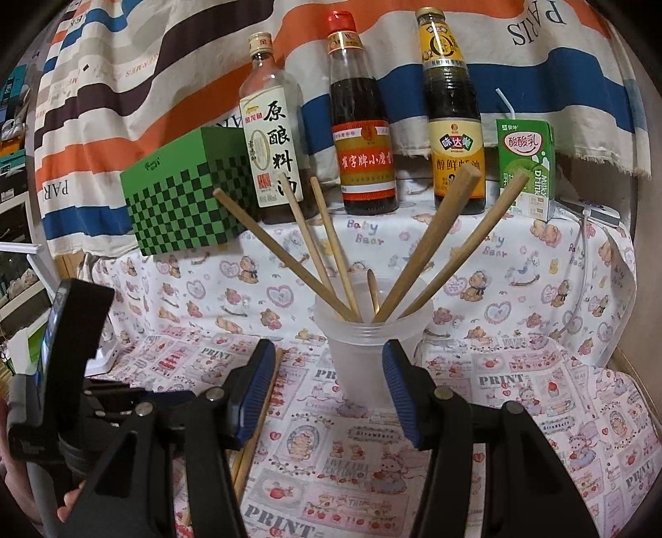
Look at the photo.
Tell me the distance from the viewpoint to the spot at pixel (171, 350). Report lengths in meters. 0.324 metres
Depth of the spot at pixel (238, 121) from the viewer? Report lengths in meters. 0.322 metres
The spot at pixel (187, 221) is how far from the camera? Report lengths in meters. 0.256 metres
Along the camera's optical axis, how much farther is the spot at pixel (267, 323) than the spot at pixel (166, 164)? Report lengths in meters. 0.106 metres
